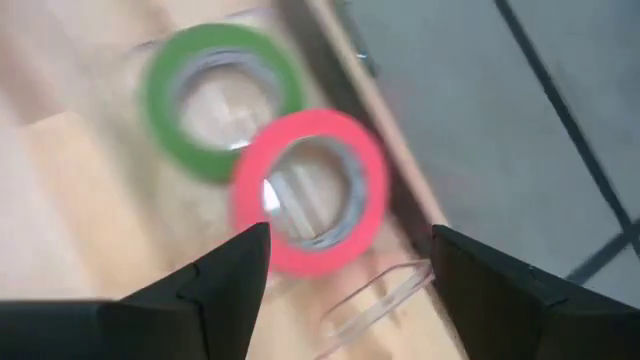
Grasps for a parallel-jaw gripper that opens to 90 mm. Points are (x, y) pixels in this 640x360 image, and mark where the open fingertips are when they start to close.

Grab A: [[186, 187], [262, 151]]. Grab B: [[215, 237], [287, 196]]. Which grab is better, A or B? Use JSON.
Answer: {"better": "B", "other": "finger_hits_object"}

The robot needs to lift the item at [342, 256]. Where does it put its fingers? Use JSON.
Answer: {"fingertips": [[318, 220], [343, 275]]}

